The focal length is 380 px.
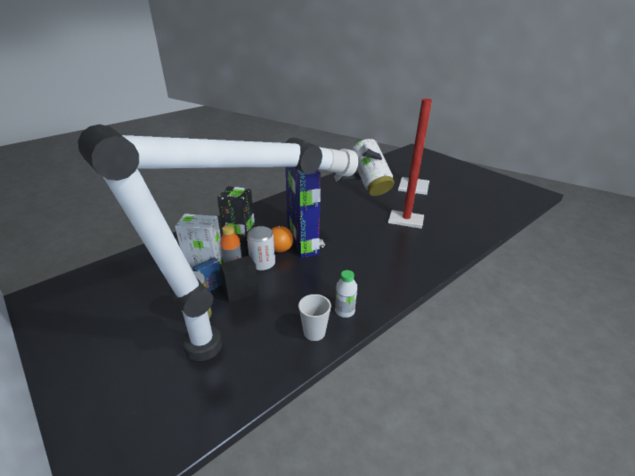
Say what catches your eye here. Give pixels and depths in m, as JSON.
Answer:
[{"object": "box", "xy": [199, 238], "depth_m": 0.998}, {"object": "cup", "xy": [314, 323], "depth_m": 0.844}, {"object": "bottle", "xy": [345, 294], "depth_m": 0.911}]

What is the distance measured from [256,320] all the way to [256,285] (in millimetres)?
104

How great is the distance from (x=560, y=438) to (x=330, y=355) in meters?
1.265

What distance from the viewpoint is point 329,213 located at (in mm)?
1377

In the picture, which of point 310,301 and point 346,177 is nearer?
point 310,301

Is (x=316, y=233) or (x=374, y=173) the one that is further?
(x=316, y=233)

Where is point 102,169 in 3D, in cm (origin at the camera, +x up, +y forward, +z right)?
(9.6, 52.7, -30.0)

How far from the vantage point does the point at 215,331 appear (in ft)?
2.827

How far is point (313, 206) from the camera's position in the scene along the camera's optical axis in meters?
1.067

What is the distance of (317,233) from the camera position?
1.121m

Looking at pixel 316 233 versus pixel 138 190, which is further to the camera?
pixel 316 233

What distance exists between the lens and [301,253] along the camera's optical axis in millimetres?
1144

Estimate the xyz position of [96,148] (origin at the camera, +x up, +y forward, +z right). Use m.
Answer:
(0.122, 0.510, -0.299)

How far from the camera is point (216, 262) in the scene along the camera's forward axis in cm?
99.6

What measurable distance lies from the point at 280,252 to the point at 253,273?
210mm

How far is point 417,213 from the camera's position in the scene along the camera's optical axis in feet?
4.429

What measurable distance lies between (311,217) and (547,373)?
1.452m

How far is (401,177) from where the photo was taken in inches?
64.16
